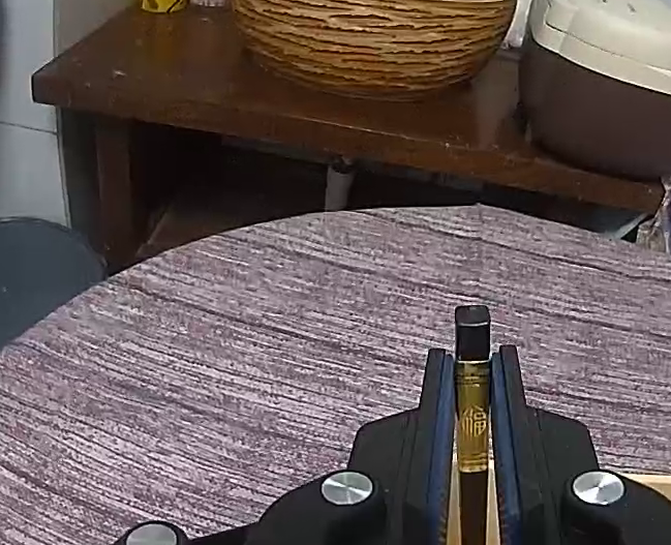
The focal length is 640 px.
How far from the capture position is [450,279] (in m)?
0.489

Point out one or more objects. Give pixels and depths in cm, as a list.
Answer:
- rice cooker (617, 70): 57.5 cm
- purple striped tabletop (183, 391): 37.8 cm
- woven basin (374, 19): 63.9 cm

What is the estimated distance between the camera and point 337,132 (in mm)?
687

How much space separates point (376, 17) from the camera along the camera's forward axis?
2.090 ft

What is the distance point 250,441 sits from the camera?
0.356 metres

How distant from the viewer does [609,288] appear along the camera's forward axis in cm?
49.8

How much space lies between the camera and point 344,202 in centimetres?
99.6

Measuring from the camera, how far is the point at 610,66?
57.6cm

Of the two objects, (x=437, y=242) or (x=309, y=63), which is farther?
(x=309, y=63)

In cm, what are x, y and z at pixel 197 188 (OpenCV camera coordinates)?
(-22.4, -12.9, 100.2)

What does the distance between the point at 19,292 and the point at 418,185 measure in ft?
1.998

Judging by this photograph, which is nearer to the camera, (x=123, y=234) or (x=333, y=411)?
(x=333, y=411)

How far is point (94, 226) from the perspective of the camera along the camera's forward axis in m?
0.966

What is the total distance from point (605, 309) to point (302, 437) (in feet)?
0.886

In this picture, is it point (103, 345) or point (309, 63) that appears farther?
point (309, 63)

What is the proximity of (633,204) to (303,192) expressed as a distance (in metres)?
0.556

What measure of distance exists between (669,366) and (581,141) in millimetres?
315

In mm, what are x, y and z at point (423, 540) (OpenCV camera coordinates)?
(10, 35, 76)
